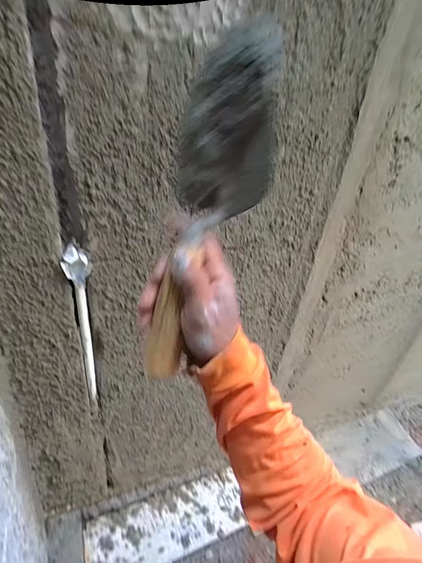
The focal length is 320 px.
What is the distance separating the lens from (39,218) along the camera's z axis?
60.6 cm

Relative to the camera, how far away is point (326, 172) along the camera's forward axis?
0.816 meters

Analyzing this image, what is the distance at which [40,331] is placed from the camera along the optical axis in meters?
0.736

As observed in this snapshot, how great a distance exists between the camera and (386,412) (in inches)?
72.23

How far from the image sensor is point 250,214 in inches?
31.29

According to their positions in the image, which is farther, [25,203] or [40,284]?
[40,284]

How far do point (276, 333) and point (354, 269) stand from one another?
33.1cm

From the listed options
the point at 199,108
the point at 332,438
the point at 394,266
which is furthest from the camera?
the point at 332,438

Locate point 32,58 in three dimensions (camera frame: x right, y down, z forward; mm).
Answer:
(-280, -350, 507)

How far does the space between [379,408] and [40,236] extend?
1940 millimetres

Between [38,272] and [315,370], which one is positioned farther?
[315,370]

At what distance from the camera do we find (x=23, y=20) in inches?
18.50

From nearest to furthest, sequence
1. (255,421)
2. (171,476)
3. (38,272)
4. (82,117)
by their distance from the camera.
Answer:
(255,421) → (82,117) → (38,272) → (171,476)

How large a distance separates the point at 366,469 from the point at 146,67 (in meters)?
1.861

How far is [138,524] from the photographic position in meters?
1.209

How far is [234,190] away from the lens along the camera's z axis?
29.2 centimetres

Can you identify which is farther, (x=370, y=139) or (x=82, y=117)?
(x=370, y=139)

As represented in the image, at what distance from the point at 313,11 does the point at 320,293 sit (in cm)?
73.3

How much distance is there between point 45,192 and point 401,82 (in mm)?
844

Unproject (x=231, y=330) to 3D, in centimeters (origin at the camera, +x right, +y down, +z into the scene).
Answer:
(1.8, 4.3, 28.0)

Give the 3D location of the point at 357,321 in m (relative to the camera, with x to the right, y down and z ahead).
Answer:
(0.565, 0.156, 1.247)

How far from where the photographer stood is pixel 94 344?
85.5cm

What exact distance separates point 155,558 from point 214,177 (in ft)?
4.498
